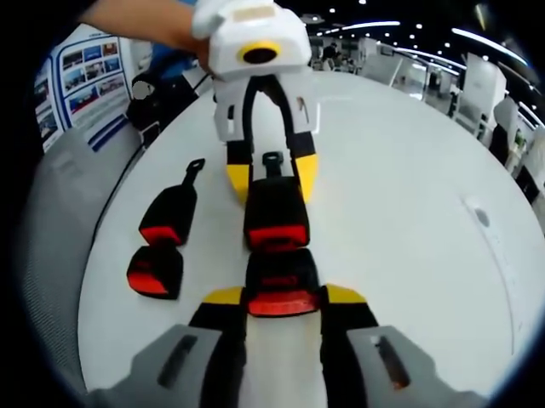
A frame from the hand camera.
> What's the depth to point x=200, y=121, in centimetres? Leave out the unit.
40.1
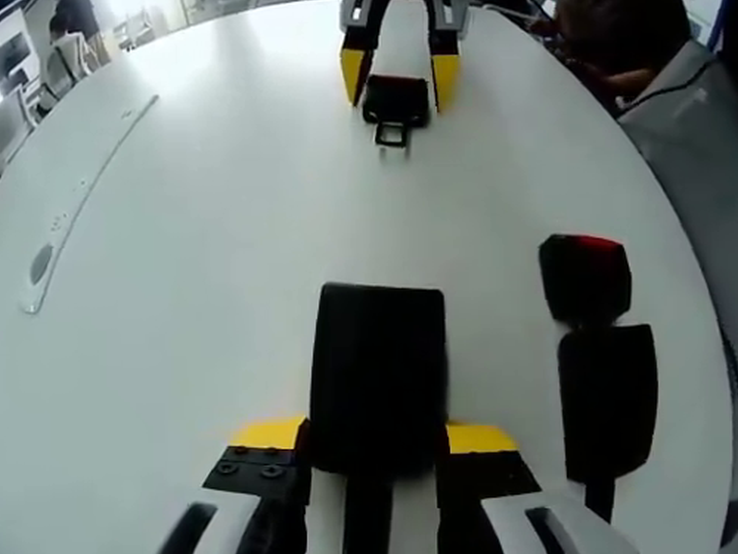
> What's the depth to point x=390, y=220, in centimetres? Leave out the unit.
18.2
